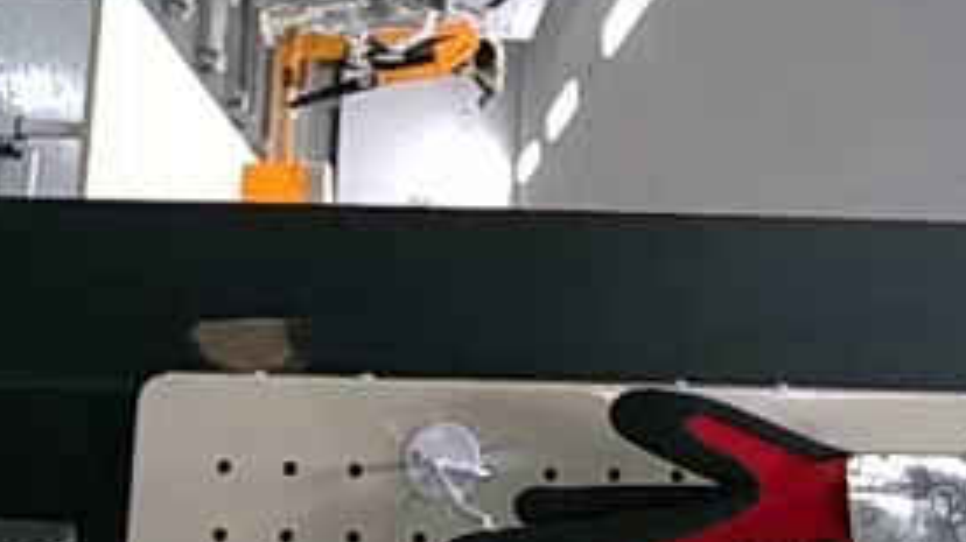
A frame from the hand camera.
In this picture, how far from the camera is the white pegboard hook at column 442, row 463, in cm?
It's 33.4 cm away.
